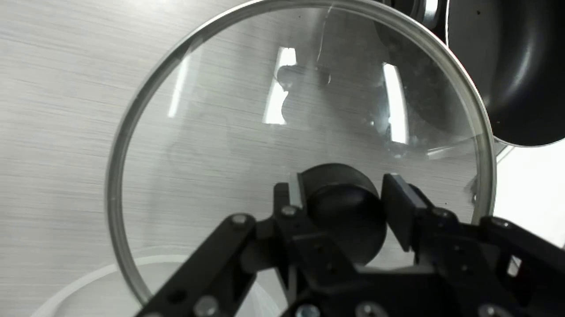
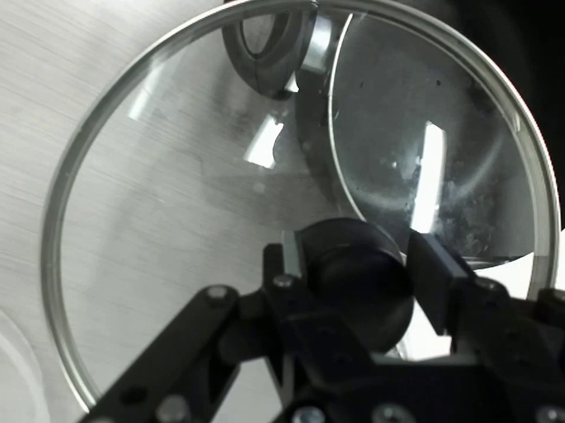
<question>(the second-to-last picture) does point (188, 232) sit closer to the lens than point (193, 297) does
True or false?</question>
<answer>False</answer>
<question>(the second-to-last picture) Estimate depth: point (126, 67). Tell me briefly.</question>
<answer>Point (126, 67) has a depth from the camera of 29.4 cm.</answer>
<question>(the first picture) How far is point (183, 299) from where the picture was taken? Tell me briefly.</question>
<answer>The range from the camera to point (183, 299) is 8.4 cm.</answer>
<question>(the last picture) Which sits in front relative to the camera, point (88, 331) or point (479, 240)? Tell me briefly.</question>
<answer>Of point (88, 331) and point (479, 240), the lower depth value goes to point (479, 240).</answer>
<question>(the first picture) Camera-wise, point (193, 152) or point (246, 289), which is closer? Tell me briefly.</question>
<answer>Between point (193, 152) and point (246, 289), the lens is nearest to point (246, 289).</answer>
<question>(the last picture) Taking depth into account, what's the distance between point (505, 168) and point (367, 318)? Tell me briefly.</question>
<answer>Straight-line distance, point (505, 168) to point (367, 318): 12.2 cm.</answer>
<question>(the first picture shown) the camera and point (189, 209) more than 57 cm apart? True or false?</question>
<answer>False</answer>
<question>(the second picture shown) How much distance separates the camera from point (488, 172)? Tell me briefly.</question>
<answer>From where the picture was taken, point (488, 172) is about 22.1 cm away.</answer>
